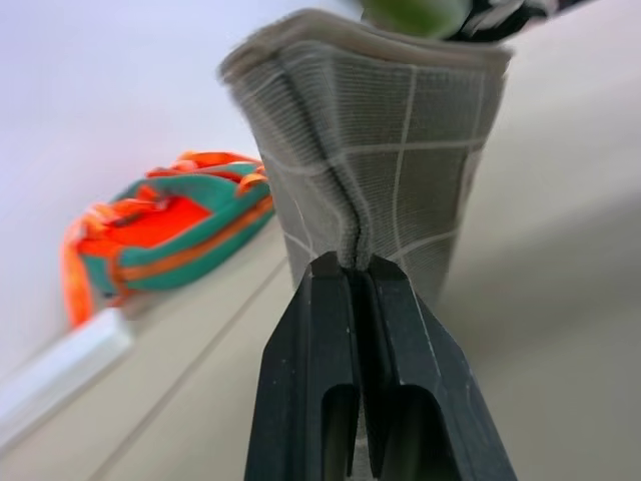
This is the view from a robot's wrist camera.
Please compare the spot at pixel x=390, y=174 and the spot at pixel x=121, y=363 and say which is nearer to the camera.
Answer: The closer one is the spot at pixel x=390, y=174.
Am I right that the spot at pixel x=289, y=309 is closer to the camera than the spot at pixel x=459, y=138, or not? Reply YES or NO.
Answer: YES
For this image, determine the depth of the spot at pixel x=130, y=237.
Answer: 46.3 centimetres from the camera.
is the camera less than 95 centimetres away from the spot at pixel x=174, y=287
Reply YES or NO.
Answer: YES
